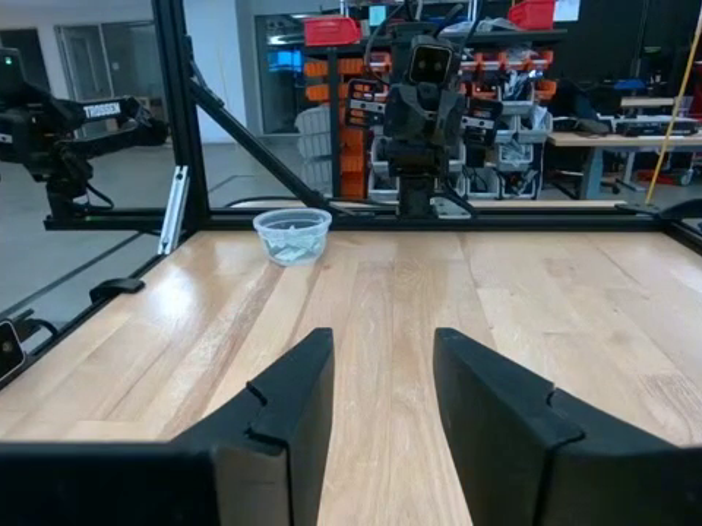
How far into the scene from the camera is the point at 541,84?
2.179 meters

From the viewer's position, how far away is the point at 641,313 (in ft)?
1.578

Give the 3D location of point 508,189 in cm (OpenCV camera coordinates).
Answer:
(77.5, -36.6, 236.6)

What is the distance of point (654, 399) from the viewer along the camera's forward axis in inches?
14.04

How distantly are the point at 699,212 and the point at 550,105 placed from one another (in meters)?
1.965

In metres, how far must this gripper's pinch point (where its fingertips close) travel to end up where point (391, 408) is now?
0.262

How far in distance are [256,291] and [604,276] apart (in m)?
0.413

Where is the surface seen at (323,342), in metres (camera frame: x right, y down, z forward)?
(-0.006, 0.016, 0.095)

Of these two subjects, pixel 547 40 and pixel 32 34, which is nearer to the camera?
pixel 547 40

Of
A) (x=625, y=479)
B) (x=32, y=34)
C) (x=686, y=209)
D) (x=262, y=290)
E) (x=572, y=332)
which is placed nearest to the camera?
(x=625, y=479)

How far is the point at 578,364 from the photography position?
15.83 inches

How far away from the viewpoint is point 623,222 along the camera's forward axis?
721 millimetres

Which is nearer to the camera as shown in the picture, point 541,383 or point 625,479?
point 625,479

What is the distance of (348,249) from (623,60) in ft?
14.771

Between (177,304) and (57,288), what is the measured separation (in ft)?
7.779

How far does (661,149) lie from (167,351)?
2.243m

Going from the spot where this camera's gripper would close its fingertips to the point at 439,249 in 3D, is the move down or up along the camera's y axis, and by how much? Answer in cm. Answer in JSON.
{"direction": "up", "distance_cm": 3.9}

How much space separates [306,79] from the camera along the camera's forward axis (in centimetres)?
267.9

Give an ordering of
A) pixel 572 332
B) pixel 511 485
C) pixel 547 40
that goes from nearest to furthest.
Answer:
pixel 511 485, pixel 572 332, pixel 547 40

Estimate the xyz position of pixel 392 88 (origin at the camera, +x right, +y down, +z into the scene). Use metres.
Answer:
(0.046, -0.197, 0.534)

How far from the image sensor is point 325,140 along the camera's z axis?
9.061 feet

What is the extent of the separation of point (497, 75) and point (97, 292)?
208.9 centimetres

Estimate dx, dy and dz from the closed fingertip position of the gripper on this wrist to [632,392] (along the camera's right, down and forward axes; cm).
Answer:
(20.9, 8.0, 25.7)

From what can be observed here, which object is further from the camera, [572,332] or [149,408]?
[572,332]

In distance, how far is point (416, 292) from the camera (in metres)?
0.541

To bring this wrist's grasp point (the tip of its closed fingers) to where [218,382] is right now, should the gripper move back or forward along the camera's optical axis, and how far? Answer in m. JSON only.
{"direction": "forward", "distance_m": 0.280}

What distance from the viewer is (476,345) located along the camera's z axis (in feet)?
0.311
